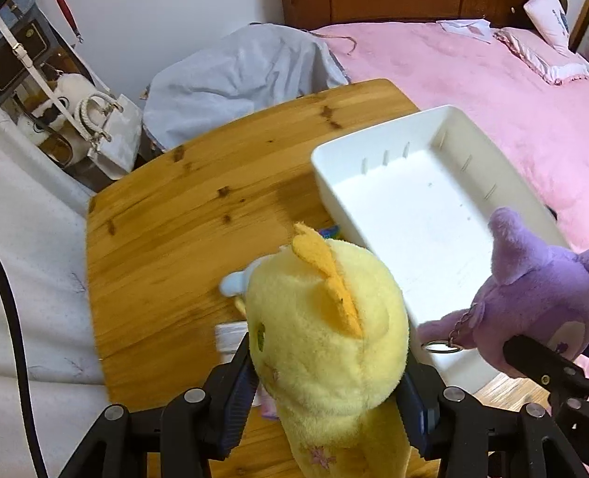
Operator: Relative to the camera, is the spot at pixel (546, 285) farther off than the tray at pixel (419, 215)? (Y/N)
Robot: N
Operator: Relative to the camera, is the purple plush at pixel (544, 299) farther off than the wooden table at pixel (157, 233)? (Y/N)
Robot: N
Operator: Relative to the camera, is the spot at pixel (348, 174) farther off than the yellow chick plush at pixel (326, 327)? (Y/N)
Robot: Y
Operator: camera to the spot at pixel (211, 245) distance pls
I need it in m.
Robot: 0.39 metres
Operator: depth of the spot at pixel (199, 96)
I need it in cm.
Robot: 65 centimetres
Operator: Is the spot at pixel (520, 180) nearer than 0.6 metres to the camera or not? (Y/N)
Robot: Y
